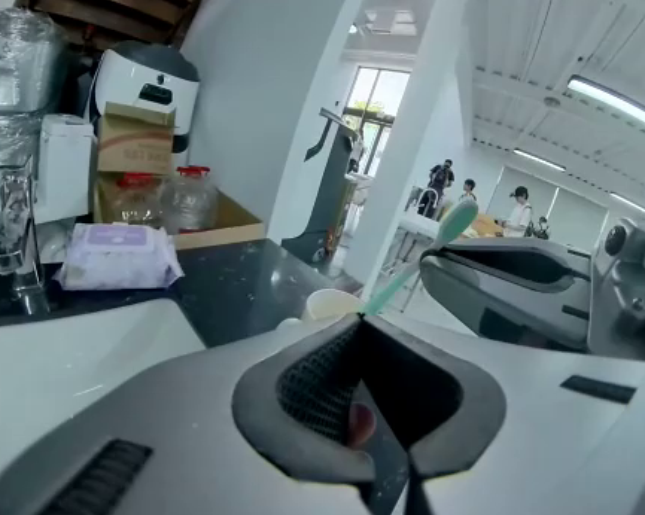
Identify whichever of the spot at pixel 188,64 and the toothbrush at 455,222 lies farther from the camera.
The spot at pixel 188,64.
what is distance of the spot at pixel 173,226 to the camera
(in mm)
About 938mm.
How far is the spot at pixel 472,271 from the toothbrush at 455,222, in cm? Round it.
About 3cm.
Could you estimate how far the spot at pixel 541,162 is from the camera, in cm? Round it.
About 306cm.
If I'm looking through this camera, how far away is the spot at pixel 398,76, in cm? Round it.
About 424cm.
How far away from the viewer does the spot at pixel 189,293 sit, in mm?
About 366mm.
